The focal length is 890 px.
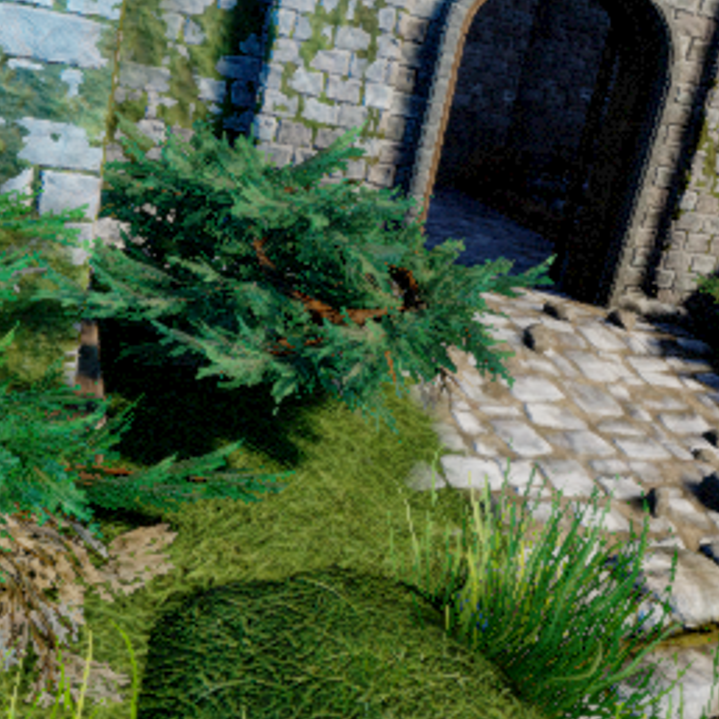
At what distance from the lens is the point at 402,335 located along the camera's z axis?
408 cm

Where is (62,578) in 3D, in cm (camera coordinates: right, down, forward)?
(-98, 71, 323)

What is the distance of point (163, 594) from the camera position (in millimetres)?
3488

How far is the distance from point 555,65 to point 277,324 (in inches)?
414

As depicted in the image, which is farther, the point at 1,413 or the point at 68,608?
the point at 68,608

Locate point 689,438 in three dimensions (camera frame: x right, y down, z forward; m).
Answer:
(2.25, 0.53, 5.94)

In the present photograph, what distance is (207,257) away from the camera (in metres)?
5.09

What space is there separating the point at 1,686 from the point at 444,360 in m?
2.17

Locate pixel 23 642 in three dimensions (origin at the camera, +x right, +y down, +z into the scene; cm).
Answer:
(-103, 86, 303)

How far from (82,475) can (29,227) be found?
1105 millimetres

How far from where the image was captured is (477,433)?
5295 millimetres

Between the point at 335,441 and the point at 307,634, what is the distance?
1.76m

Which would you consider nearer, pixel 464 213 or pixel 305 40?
pixel 305 40

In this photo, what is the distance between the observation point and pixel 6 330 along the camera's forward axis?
358 cm

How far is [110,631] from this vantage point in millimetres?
3232

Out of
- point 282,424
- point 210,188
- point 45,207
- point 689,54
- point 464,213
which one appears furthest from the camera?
point 464,213

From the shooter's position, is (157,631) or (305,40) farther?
(305,40)

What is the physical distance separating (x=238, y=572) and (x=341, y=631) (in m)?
0.72

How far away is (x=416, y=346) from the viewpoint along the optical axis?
4045 mm

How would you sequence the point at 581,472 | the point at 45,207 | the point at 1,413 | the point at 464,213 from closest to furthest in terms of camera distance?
the point at 1,413
the point at 45,207
the point at 581,472
the point at 464,213

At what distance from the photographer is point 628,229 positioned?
24.8ft

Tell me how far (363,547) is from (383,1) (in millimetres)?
3942

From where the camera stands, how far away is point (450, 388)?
419 centimetres
